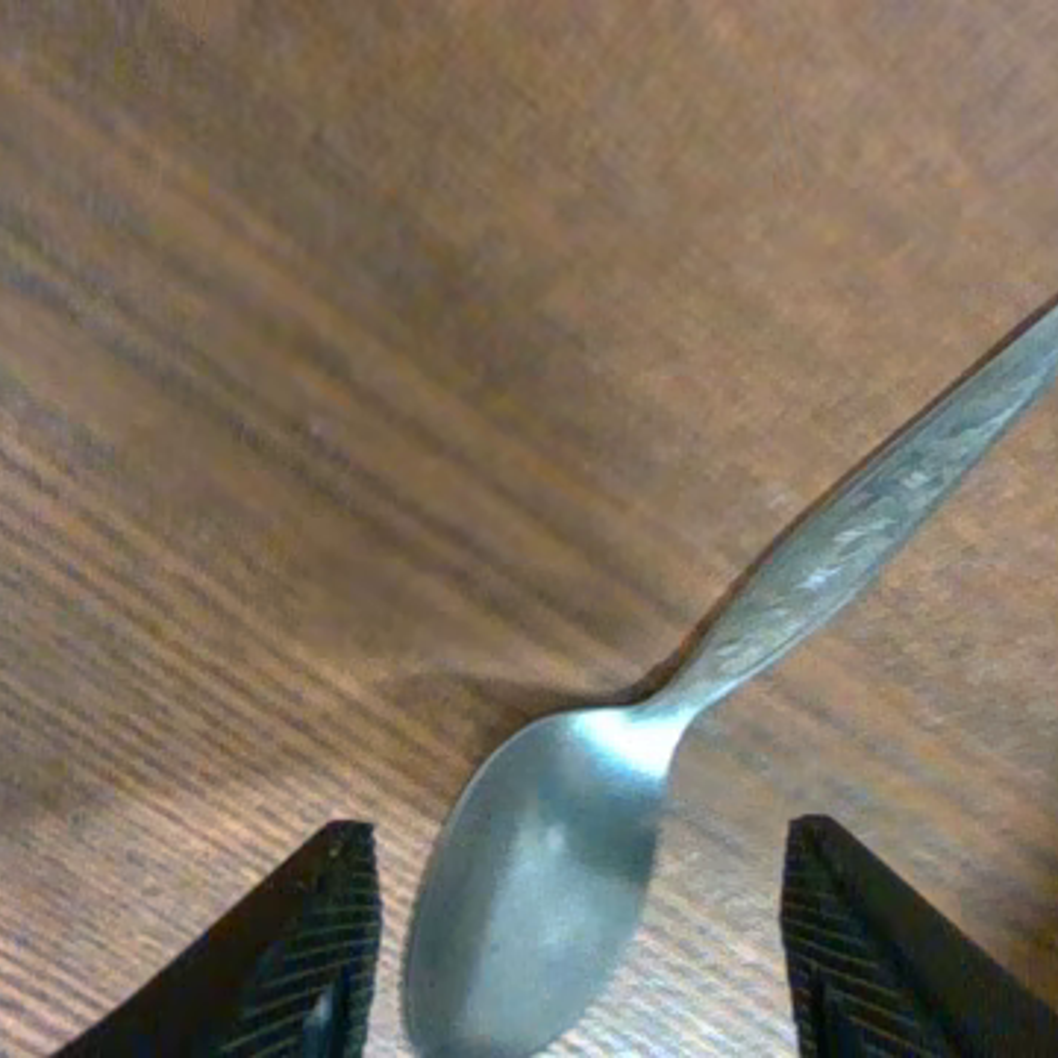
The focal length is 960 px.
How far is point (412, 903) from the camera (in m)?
0.115
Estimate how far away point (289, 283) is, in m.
0.111
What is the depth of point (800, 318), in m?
0.128
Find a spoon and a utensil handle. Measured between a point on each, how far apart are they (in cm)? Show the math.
Spoon: at (530, 900), depth ≈ 11.7 cm
Utensil handle: at (841, 542), depth ≈ 12.9 cm
Difference across the image ≈ 6.1 cm
Depth difference = 12.9 - 11.7 = 1.2 cm
Total distance = √(difference across the image² + depth difference²) = √(6.1² + 1.2²) = 6.2 cm
